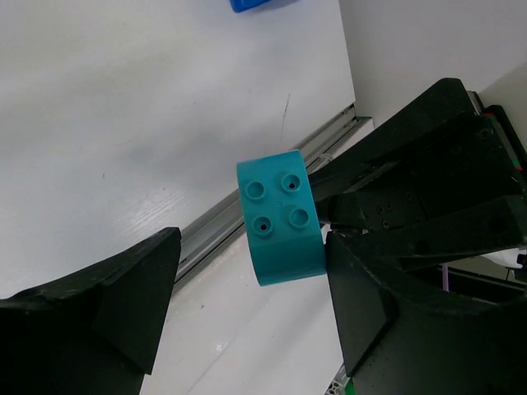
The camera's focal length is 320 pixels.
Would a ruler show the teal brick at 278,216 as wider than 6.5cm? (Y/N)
N
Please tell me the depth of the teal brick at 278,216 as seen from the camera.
140mm
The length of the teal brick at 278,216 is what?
57mm
